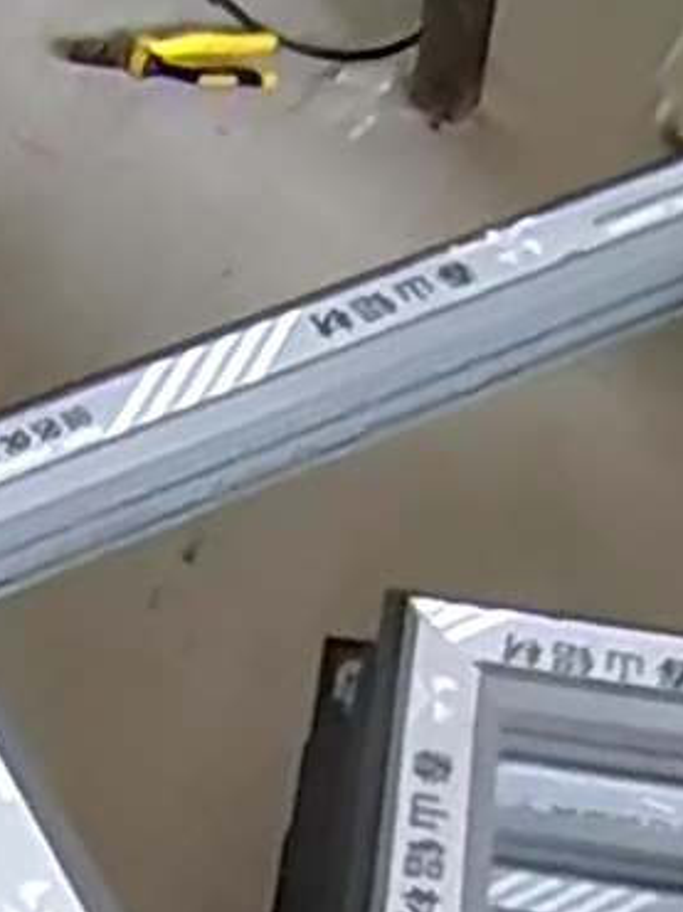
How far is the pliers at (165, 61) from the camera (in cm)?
154.4
